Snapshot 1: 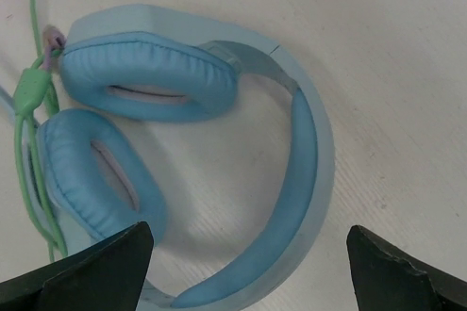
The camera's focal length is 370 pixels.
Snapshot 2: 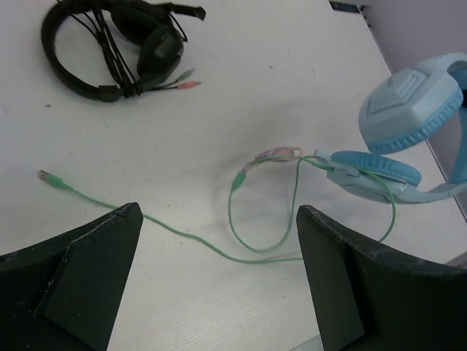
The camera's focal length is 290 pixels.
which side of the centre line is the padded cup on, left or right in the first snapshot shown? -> Left.
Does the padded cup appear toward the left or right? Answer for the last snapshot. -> Right.
